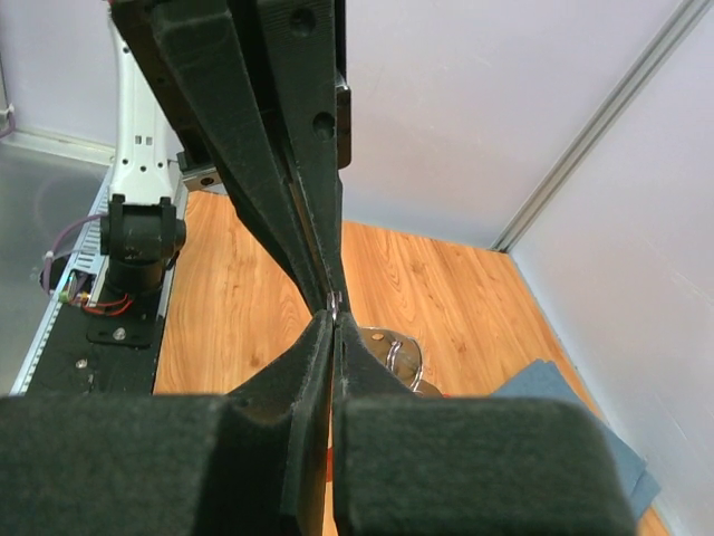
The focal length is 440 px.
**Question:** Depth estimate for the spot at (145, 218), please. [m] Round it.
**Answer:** around 0.47 m

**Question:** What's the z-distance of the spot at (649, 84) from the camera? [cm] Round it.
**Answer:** around 78 cm

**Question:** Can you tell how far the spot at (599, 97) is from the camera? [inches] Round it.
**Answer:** around 33 in

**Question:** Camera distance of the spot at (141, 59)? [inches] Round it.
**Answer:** around 5 in

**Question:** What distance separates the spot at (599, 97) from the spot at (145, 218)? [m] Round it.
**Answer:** around 0.84 m

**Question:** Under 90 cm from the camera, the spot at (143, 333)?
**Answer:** yep

